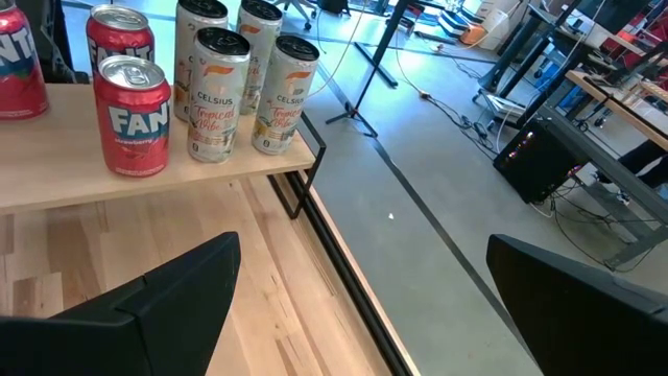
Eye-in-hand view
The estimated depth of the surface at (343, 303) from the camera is 21.2 inches.
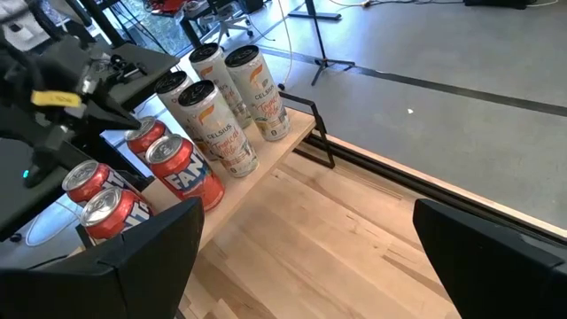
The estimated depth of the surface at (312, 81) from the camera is 94.6 inches.
